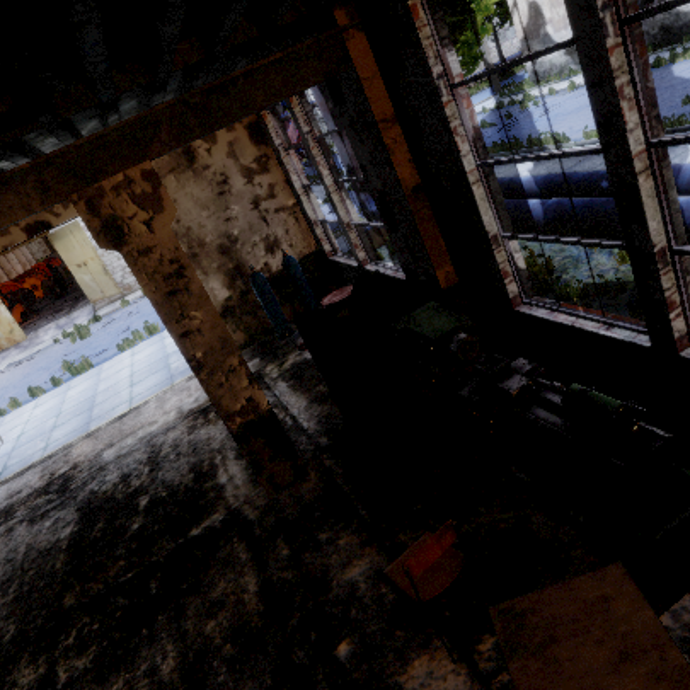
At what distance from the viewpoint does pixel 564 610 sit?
3.01 m

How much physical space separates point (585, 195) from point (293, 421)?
569 cm

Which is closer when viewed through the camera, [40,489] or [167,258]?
[167,258]

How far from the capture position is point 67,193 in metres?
5.17

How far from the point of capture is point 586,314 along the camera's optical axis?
507 cm

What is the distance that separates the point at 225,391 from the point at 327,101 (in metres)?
9.50

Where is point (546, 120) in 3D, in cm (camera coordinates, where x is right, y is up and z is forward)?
(812, 914, 2166)

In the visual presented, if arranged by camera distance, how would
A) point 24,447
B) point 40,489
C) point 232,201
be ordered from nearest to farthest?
point 40,489 → point 232,201 → point 24,447

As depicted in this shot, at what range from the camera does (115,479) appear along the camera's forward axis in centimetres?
891

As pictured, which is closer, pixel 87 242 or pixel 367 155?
pixel 367 155

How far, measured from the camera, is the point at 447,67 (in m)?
4.95

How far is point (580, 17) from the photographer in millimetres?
3320

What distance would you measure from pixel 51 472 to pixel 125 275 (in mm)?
19665

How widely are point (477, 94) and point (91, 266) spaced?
36.0 metres

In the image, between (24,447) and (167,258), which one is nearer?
(167,258)

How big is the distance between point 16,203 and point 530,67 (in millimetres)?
34921

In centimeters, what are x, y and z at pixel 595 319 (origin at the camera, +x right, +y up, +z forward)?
(229, 25, 496)

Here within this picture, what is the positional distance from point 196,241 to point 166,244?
5769 mm

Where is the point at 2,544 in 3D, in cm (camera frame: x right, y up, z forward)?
(-530, -306, 858)

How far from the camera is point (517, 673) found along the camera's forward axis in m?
2.84

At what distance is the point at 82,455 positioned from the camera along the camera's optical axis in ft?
34.3

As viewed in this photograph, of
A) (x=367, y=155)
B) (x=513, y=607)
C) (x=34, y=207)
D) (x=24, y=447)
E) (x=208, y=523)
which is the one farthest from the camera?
(x=24, y=447)

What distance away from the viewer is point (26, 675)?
5.70 meters
